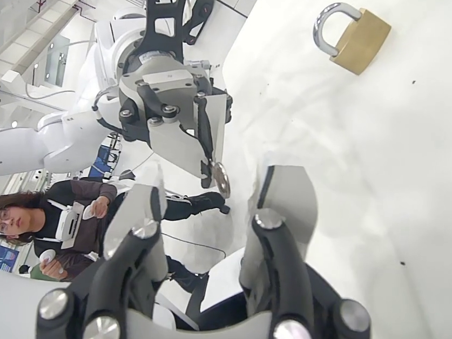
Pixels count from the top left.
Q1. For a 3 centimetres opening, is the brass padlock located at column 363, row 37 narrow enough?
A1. No.

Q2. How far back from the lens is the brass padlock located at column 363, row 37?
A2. 8.0 inches or so.

